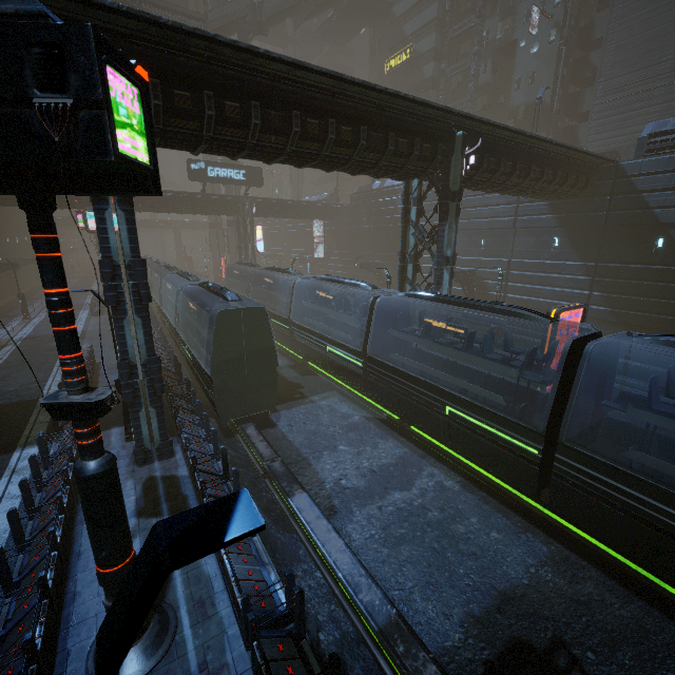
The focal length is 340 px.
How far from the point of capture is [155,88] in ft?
28.5

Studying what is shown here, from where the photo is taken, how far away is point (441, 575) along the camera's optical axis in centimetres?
875

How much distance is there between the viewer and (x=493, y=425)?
10516mm

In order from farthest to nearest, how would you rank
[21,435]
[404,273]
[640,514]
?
[404,273] > [21,435] > [640,514]

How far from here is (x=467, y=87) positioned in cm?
4141

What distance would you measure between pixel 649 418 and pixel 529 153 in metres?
15.2

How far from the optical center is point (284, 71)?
1010cm

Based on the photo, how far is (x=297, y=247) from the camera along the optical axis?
58.8m

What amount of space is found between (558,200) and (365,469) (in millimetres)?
23415

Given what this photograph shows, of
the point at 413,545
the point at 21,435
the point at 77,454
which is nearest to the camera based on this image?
the point at 413,545

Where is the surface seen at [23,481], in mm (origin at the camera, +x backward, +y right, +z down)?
(-8680, -8069, 3702)

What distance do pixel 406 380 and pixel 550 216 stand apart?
63.5ft

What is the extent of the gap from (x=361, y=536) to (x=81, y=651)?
6.54 m

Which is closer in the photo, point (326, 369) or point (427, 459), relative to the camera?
point (427, 459)

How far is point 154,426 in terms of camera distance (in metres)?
11.1

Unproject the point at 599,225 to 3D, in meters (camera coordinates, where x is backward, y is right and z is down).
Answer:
(-21.86, 16.98, -7.28)

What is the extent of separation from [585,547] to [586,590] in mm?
1384

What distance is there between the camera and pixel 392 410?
594 inches

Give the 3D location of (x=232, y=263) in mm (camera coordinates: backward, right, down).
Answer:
(-49531, -15401, -10912)

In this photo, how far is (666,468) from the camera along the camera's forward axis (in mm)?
7309

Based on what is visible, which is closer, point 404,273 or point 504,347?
point 504,347

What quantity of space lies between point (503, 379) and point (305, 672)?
33.6ft

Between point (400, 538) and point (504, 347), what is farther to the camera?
point (504, 347)
